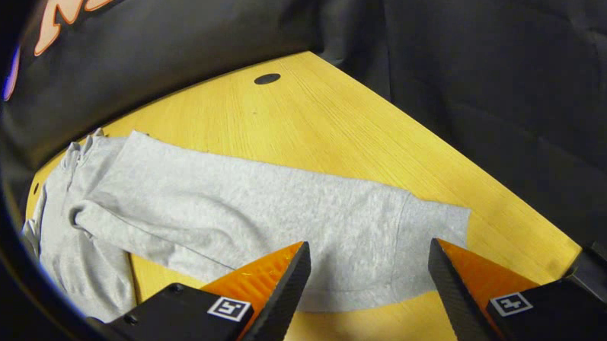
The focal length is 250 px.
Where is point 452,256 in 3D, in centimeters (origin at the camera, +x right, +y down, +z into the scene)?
(7.6, 5.7, 10.7)

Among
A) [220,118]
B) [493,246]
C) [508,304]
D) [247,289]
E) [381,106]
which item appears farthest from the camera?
[220,118]

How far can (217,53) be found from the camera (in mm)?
493

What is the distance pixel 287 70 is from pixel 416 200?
39.9cm

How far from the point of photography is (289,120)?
314mm

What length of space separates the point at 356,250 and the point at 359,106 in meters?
0.221

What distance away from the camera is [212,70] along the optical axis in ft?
1.695

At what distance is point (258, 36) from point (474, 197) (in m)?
0.575

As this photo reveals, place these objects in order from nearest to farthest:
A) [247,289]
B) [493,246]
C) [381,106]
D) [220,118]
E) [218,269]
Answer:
[247,289] < [493,246] < [218,269] < [381,106] < [220,118]

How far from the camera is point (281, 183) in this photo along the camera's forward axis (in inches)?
9.34

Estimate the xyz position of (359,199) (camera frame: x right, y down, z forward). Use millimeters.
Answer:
(47, 29, 204)

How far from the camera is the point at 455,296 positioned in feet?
0.270

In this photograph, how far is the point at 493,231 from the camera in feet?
0.480

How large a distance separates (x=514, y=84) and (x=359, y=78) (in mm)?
461

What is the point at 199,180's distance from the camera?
25.6cm

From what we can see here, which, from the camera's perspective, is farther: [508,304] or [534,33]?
[534,33]

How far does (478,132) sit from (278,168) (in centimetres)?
53.7

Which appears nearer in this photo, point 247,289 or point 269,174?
point 247,289

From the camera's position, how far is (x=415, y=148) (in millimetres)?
235

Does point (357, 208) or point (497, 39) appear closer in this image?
point (357, 208)

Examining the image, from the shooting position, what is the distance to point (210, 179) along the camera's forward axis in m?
0.255

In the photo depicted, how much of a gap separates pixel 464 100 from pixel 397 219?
0.510 meters

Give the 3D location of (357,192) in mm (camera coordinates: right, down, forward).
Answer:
(47, 23, 209)
